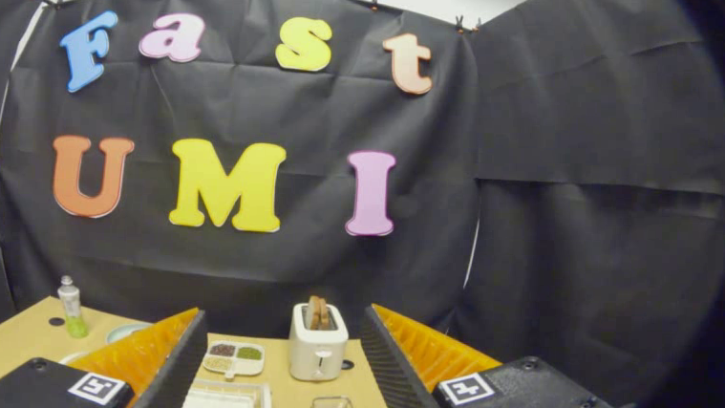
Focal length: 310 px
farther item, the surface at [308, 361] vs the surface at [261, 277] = surface at [261, 277]
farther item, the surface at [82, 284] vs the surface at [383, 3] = surface at [383, 3]
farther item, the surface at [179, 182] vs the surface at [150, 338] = surface at [179, 182]
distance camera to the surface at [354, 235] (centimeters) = 100.2
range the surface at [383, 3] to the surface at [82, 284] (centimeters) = 165.7
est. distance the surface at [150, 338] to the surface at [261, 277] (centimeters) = 86.7
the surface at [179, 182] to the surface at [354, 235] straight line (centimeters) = 59.1
